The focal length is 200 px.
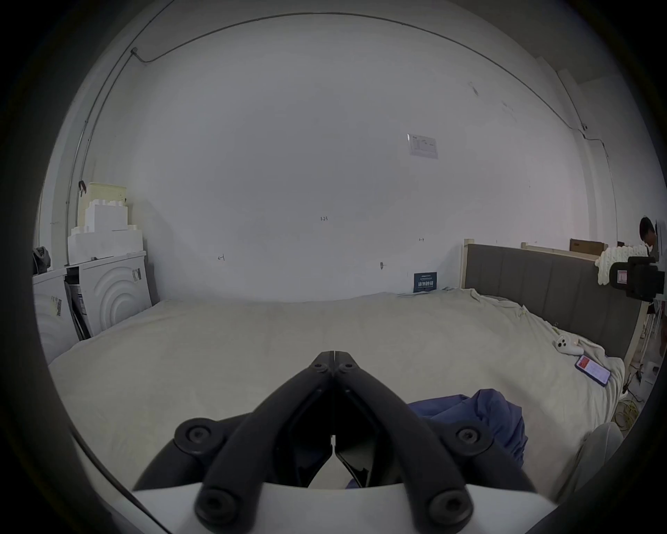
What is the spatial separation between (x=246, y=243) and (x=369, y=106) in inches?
47.15

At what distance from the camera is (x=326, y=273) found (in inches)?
45.81

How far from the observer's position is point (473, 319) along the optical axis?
26.98 inches

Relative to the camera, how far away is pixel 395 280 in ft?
3.96

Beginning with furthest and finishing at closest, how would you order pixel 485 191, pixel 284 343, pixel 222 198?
pixel 485 191 → pixel 222 198 → pixel 284 343

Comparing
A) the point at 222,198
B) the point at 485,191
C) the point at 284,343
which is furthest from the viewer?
the point at 485,191

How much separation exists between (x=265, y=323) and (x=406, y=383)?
1.963ft

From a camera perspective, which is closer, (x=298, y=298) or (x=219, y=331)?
(x=219, y=331)

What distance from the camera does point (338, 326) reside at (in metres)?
0.76

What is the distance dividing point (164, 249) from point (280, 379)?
1.28 meters

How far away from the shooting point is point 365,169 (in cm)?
108.3

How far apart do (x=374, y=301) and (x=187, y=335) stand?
0.91m

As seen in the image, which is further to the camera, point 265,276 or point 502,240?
point 502,240

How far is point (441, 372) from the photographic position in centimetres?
43.4

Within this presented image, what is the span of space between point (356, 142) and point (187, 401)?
1.41 meters

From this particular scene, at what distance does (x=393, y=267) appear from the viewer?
1194mm

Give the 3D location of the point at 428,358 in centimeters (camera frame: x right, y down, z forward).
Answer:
(28.1, 27.2, 50.3)

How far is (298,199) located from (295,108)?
636mm

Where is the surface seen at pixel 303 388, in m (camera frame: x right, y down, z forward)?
(-0.013, 0.051, 0.073)

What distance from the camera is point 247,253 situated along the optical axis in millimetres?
1108

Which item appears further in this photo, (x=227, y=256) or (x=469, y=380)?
(x=227, y=256)

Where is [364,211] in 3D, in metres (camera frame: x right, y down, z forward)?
(0.180, -0.333, 1.125)

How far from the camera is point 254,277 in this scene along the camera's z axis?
1132 mm
